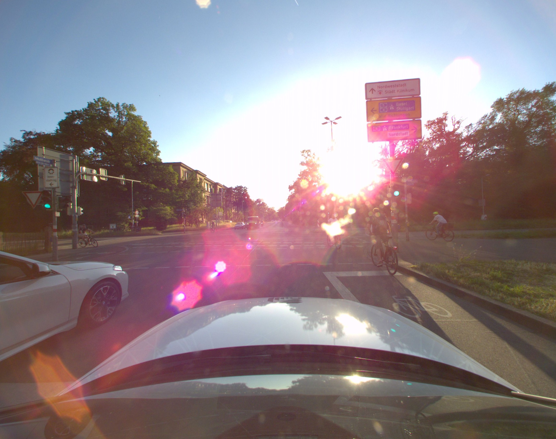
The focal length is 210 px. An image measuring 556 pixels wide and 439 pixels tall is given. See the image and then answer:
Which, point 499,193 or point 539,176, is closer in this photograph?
point 499,193

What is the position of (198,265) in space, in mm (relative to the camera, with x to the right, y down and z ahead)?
(-2928, 1638, 7337)

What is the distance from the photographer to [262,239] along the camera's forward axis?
51.9 feet

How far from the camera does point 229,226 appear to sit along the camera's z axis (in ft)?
186

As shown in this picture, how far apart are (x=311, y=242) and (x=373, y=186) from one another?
127 feet

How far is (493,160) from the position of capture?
1436 inches

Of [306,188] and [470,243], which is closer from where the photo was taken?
[470,243]

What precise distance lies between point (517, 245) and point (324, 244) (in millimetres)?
8277

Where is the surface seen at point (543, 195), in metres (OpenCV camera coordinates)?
(45.43, -3.92, 36.14)

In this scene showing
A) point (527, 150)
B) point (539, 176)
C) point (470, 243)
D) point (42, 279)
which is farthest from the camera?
point (539, 176)

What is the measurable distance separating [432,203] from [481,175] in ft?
31.3

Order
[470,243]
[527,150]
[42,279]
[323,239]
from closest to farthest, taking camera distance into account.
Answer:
1. [42,279]
2. [470,243]
3. [323,239]
4. [527,150]

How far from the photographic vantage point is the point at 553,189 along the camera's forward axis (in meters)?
35.3

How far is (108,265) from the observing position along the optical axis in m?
3.37

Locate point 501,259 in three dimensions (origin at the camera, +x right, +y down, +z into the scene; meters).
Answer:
(6.11, 1.14, 5.79)

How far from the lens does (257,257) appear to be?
8393 mm

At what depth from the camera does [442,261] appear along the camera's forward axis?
5.81 m

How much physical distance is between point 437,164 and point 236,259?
40218 mm

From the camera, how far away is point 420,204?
36.5 metres

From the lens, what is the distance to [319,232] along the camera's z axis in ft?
71.2

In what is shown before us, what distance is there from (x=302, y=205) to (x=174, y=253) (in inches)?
1589

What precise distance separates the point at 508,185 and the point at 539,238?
3234cm

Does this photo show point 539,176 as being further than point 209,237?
Yes
